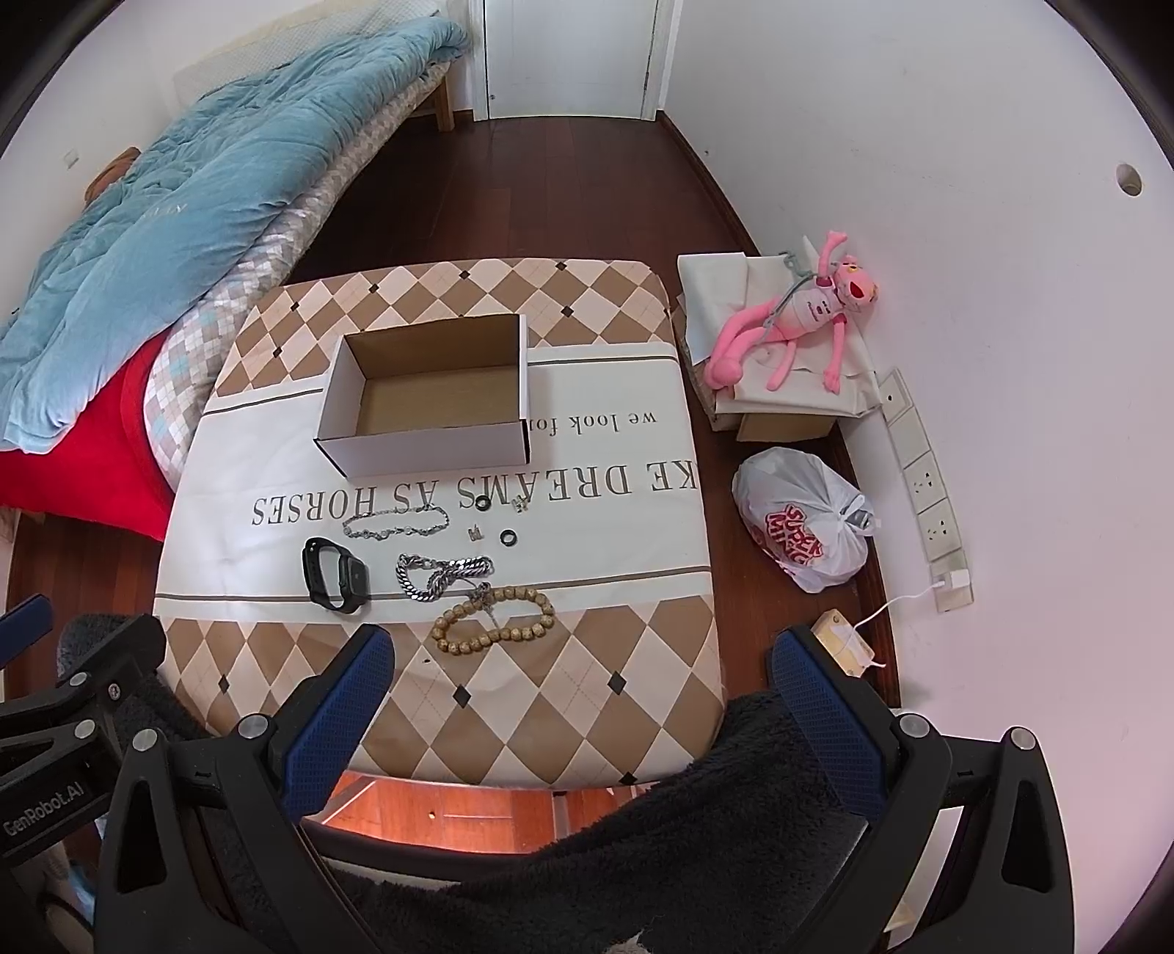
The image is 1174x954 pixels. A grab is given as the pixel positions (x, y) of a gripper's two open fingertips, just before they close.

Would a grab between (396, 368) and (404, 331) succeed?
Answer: Yes

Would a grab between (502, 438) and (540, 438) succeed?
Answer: No

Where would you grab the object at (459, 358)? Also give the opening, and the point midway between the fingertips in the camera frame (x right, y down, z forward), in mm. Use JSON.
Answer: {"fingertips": [[411, 480], [434, 423]], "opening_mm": 56, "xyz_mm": [-135, -41, 362]}

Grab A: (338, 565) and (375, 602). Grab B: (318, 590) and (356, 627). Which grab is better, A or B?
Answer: A

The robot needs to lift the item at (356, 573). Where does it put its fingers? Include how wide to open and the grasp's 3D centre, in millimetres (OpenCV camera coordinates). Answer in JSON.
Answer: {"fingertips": [[336, 583], [378, 594]], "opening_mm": 42, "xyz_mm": [-190, 75, 342]}

